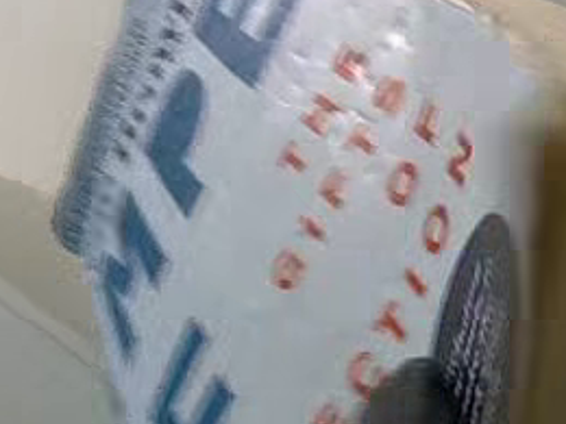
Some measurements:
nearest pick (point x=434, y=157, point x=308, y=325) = point x=434, y=157
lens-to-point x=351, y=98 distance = 5 inches
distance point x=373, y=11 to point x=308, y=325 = 2 inches
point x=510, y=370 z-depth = 3 inches
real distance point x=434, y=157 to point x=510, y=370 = 2 inches
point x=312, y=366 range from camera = 5 inches
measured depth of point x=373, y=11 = 5 inches
